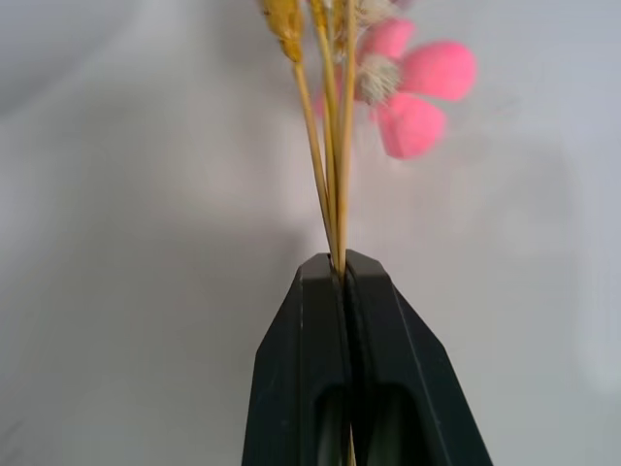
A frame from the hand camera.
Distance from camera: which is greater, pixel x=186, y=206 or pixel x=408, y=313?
pixel x=186, y=206
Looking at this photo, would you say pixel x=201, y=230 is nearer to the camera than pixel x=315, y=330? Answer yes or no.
no
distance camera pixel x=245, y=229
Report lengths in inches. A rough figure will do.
5 inches
